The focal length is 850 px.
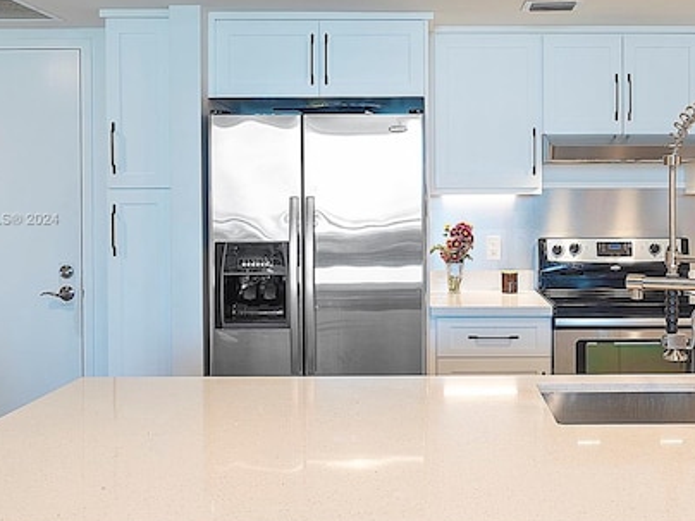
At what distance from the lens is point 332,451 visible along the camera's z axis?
1.57 m

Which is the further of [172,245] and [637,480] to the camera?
[172,245]

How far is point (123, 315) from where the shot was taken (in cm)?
383

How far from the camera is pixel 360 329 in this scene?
11.8ft

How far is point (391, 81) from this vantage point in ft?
12.1

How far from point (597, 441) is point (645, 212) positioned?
2917mm

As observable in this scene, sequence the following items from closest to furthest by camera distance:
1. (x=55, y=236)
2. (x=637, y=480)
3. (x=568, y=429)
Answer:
(x=637, y=480), (x=568, y=429), (x=55, y=236)

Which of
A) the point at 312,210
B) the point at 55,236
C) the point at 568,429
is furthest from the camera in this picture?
the point at 55,236

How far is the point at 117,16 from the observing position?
12.1 ft

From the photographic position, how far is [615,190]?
14.0 feet

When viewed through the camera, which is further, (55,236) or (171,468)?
(55,236)

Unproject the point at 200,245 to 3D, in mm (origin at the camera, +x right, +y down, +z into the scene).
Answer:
(-617, -67, 3631)

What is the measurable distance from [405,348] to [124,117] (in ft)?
5.19

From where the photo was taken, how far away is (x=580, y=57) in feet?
12.9

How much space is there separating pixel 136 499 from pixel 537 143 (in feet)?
9.94

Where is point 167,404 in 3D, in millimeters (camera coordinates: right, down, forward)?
(-403, 324, 1962)

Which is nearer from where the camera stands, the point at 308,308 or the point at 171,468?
the point at 171,468

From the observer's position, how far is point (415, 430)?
1689mm

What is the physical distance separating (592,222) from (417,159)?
1.21 meters

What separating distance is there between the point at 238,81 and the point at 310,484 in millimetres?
2598

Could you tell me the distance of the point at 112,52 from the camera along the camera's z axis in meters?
3.74

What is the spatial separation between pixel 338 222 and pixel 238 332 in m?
0.62

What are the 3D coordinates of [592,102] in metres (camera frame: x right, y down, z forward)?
(1.16, -0.75, 3.95)
